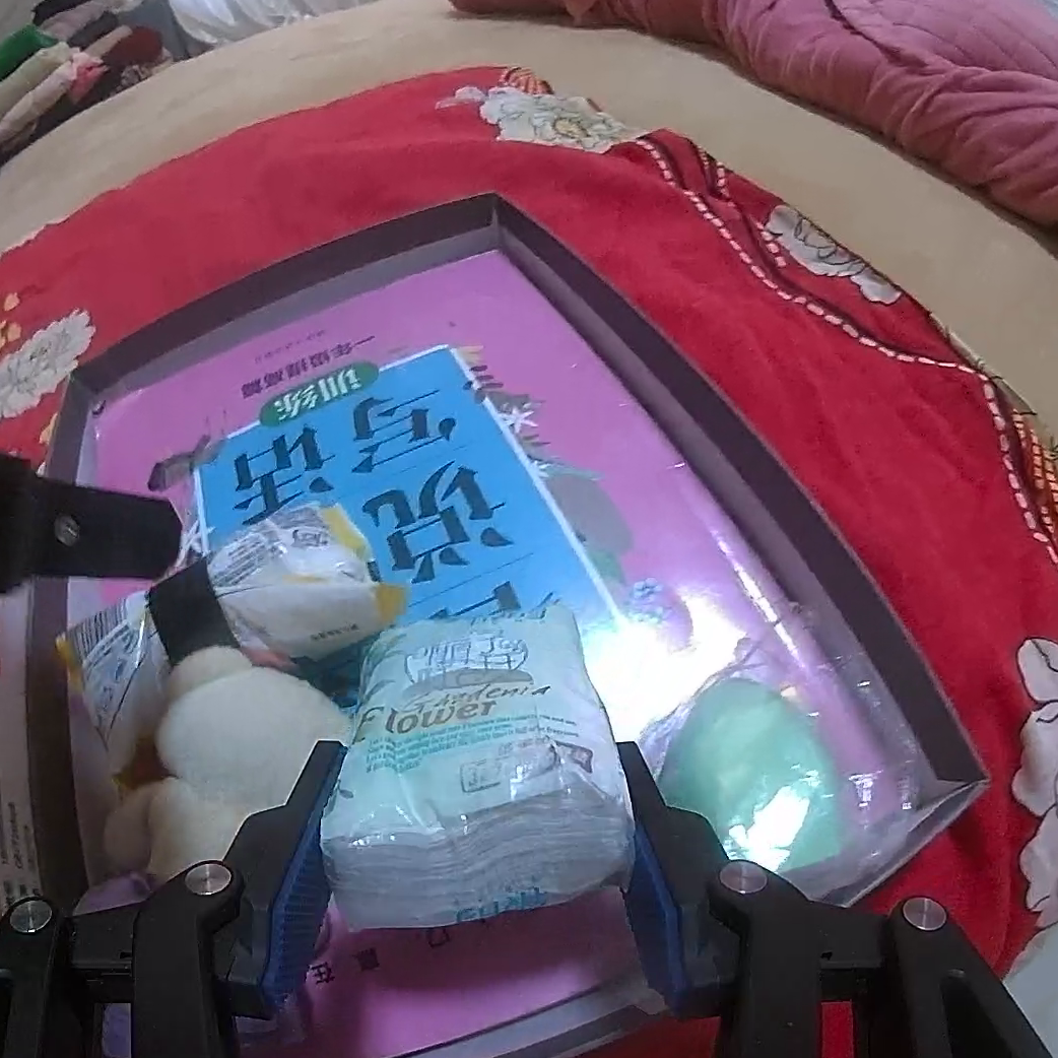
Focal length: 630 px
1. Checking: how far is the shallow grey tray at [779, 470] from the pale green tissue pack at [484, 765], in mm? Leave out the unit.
116
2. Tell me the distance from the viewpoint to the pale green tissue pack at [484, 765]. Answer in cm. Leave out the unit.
9.9
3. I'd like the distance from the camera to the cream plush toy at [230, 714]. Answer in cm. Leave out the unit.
13.8
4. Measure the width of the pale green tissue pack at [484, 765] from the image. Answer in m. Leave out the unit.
0.049
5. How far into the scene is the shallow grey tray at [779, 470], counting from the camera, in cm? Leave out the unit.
15.6
